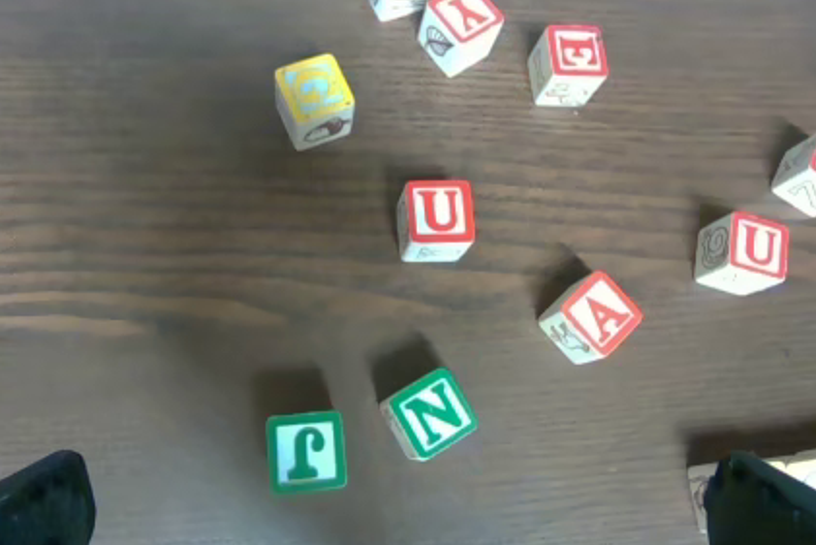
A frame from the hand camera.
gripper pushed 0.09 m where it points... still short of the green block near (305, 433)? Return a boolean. true
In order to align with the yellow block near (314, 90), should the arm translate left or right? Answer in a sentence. I'm going with left.
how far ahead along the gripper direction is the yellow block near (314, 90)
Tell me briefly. Around 0.23 m to go.
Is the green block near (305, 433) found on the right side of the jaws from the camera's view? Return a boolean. false
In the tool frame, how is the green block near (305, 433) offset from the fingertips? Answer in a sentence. Go 0.04 m left, 0.10 m down and 0.13 m forward.
